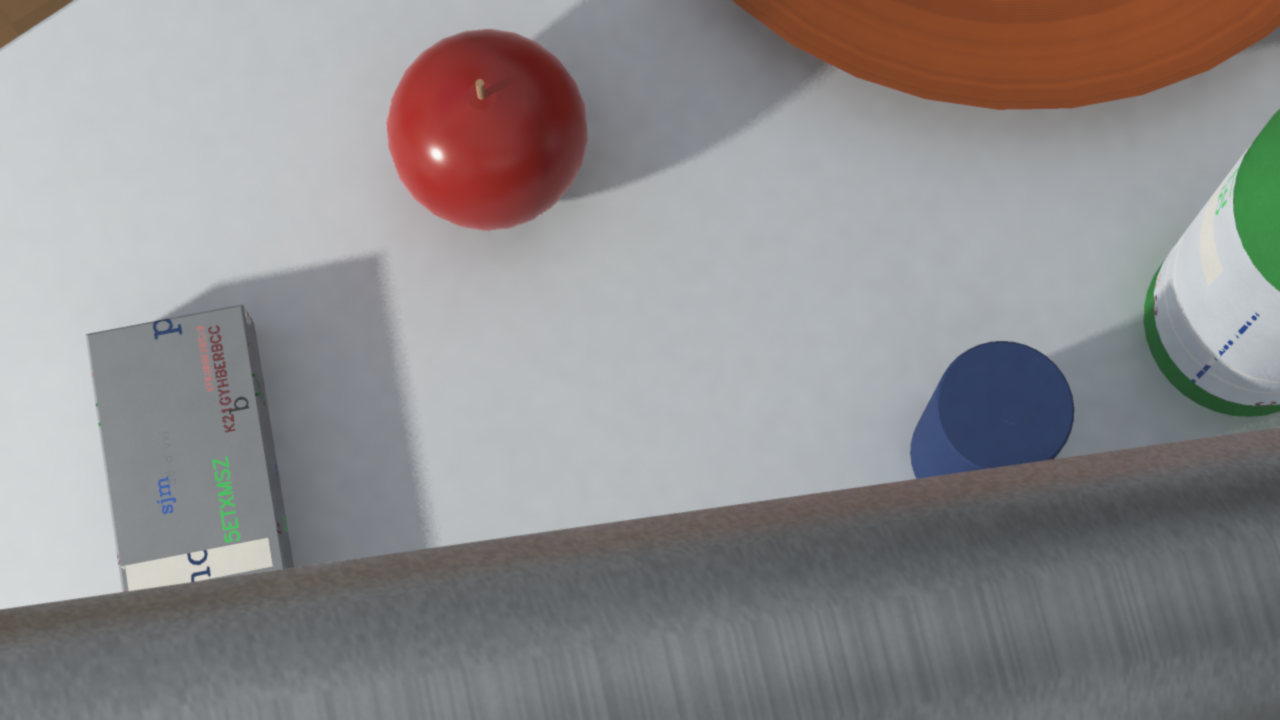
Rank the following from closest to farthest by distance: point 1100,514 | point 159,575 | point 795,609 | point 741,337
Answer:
point 795,609, point 1100,514, point 159,575, point 741,337

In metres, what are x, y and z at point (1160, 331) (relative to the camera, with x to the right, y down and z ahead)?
(0.163, -0.009, 0.708)

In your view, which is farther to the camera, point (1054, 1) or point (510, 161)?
point (1054, 1)

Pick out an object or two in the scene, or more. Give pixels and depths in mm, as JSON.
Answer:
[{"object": "box", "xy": [188, 449], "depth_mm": 691}]

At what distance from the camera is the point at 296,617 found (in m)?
0.337

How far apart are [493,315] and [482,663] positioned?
39.4 centimetres

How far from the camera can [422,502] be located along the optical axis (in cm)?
71.0

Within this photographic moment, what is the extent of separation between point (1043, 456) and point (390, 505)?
0.204 meters

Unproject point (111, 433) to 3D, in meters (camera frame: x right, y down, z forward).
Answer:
(-0.162, 0.022, 0.692)

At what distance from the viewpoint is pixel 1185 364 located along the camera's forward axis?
700 millimetres

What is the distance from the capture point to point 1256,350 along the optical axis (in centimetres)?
65.5

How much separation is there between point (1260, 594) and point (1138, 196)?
1.212 ft

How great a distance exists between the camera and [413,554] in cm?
35.8

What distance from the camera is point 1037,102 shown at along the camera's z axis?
0.722 m

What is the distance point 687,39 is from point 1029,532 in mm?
399

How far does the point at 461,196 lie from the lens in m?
0.691

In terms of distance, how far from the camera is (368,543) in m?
0.707
